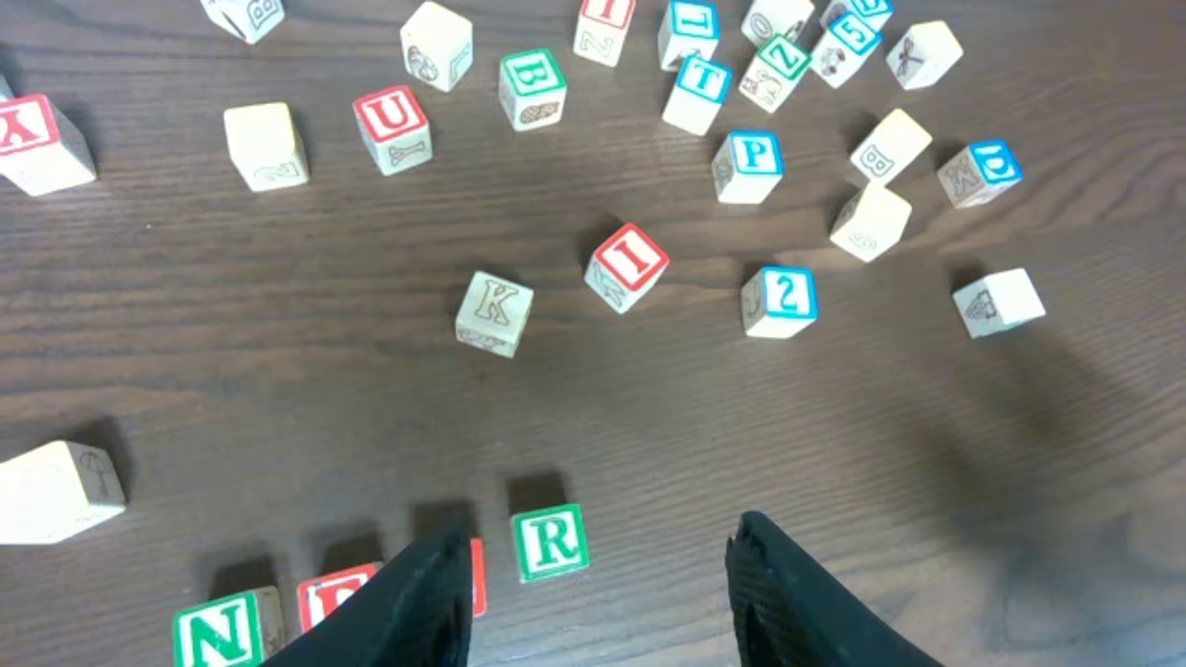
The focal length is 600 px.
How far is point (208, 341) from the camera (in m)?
0.289
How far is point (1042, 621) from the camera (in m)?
0.321
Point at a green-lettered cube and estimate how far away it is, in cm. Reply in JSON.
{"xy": [549, 528], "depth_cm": 26.2}
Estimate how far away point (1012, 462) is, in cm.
34.9
